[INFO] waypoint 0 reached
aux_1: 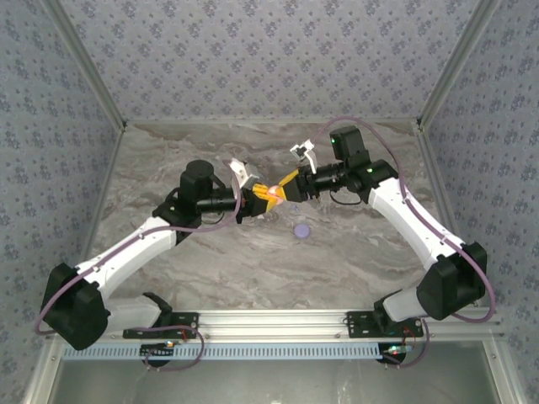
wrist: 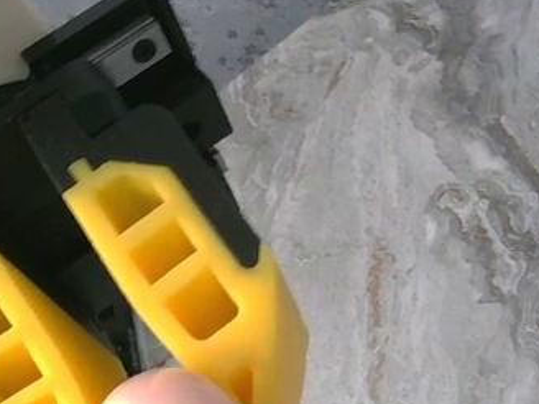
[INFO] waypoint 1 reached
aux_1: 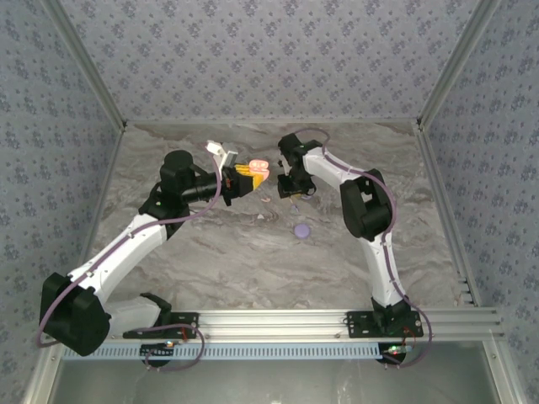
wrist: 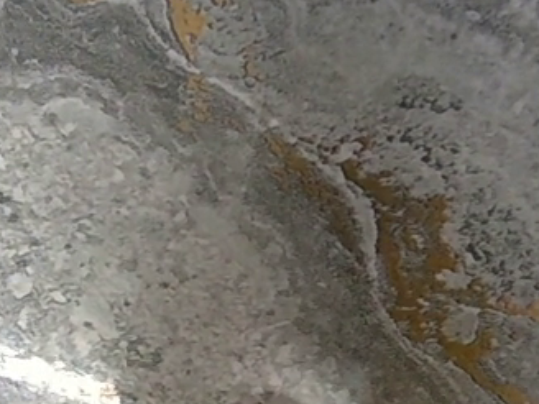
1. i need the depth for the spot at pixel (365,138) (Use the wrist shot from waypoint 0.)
Around 53.5 cm.
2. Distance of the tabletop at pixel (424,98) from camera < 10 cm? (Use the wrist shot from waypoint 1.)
Yes.
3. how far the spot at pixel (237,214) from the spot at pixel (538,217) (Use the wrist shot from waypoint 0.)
Looks like 33.7 cm.
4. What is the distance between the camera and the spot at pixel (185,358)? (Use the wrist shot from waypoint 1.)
Looks like 9.5 cm.
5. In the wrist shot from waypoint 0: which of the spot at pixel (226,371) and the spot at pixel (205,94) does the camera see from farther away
The spot at pixel (205,94) is deeper.
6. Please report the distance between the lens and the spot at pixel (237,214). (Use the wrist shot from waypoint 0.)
It's roughly 11.6 cm from the lens.
